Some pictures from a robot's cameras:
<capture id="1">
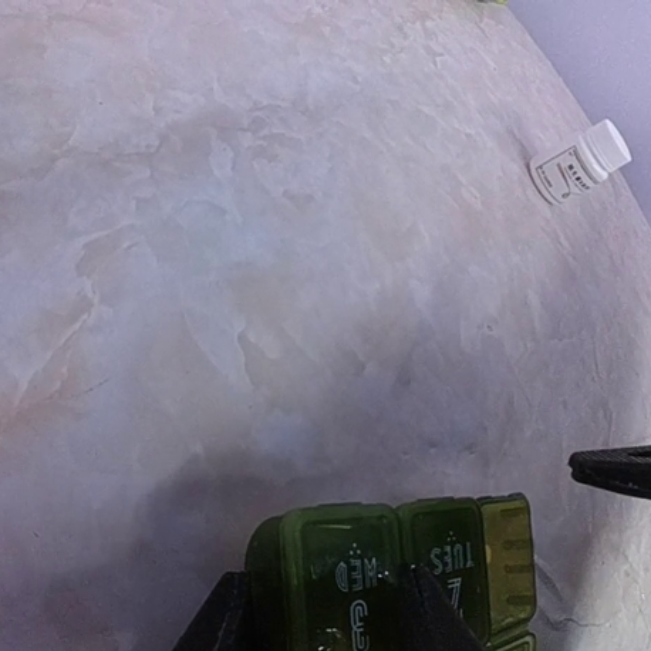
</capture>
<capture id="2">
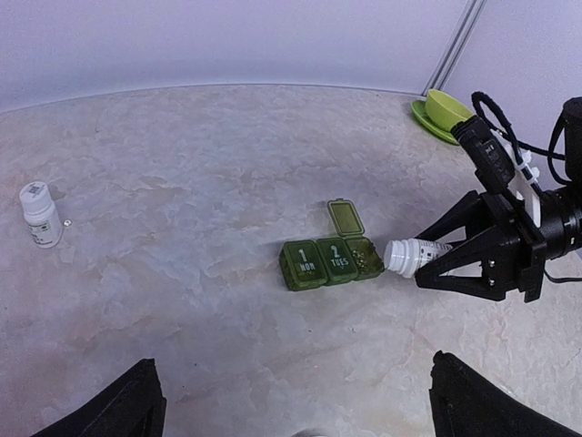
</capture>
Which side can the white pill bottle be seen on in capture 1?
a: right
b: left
a
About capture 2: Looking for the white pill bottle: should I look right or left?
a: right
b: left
b
